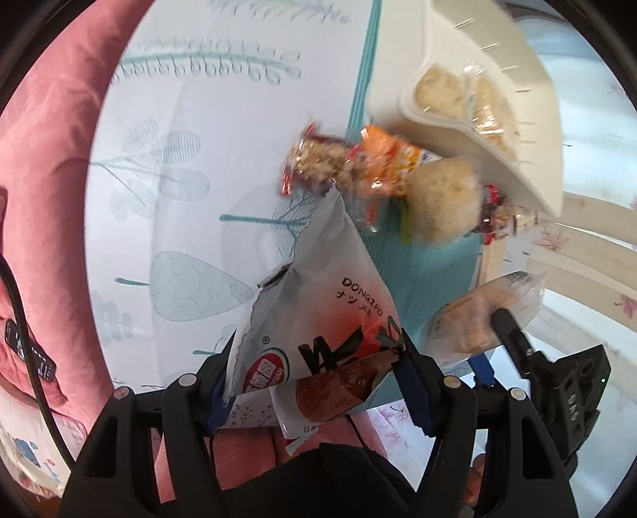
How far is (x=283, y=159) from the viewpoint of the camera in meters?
0.169

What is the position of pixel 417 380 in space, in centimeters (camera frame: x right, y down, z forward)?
(3.8, 4.1, 7.9)

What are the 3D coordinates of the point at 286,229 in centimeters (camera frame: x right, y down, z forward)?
(-2.4, -3.2, 18.8)

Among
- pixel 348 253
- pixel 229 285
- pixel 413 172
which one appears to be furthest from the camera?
pixel 229 285

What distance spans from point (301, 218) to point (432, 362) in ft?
0.466

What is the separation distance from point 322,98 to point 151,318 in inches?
8.93

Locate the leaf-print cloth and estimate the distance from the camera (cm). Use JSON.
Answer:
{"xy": [179, 159], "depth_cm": 14.2}

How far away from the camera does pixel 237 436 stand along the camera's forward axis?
23.2cm

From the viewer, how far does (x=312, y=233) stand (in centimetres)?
9.0

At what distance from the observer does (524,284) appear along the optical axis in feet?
0.417

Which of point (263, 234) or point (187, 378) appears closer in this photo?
point (187, 378)

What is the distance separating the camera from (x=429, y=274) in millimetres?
263

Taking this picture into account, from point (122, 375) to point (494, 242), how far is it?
48.3 cm

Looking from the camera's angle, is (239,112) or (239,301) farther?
(239,301)

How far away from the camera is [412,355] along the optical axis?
0.091 m

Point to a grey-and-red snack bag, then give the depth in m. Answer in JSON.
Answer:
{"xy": [319, 319], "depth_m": 0.084}

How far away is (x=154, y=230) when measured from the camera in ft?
0.493

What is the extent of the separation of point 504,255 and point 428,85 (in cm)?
33.2

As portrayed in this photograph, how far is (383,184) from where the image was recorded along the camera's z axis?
15.9 centimetres
